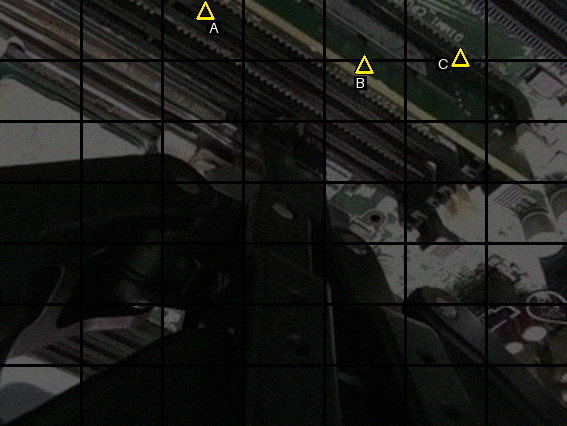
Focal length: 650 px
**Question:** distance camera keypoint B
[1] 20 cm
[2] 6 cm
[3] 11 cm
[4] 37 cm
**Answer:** 3

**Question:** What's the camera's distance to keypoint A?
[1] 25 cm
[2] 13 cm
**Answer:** 2

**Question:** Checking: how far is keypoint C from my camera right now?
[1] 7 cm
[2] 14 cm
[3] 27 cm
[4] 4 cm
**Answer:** 2

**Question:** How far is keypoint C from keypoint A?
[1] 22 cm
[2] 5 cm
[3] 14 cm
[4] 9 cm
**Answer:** 2

